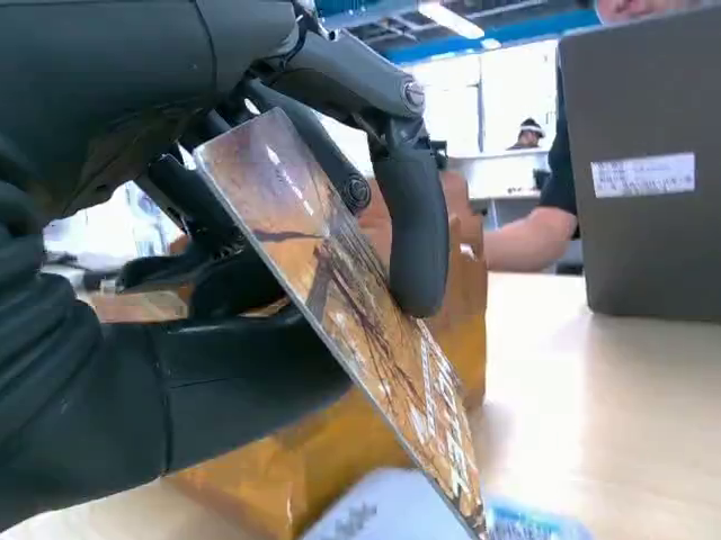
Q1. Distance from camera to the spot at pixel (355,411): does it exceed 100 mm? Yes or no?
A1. yes

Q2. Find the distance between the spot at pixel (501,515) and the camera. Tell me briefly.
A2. 153 mm.

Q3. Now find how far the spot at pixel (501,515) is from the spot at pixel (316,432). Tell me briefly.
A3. Best guess: 70 mm.

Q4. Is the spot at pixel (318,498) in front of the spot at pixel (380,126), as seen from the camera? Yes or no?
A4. no

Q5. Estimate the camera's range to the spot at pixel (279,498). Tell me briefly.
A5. 172 mm, roughly.

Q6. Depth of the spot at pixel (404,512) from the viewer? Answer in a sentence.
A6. The camera is 163 mm from the spot at pixel (404,512).

